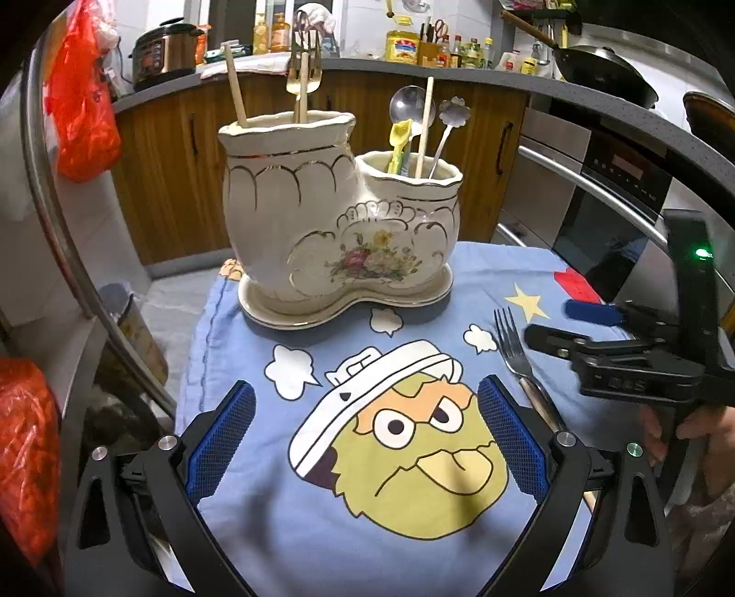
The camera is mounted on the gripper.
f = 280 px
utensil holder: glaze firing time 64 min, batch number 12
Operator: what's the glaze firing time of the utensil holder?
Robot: 64 min
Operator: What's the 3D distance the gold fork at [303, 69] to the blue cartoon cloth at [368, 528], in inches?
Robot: 11.9 inches
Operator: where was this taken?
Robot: in a kitchen
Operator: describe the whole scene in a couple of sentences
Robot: A cream ceramic holder with two openings, holding utensils, stands on a blue cloth printed with a cartoon face in a white hat. A second black gripper, with a hand near it, is at the right by a fork. Behind are wooden cabinets and a curved grey counter with bottles, a cooker and a wok.
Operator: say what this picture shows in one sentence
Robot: A gripper's view of a kitchen, with a floral cream ceramic utensil holder and a fork on a blue cartoon cloth.
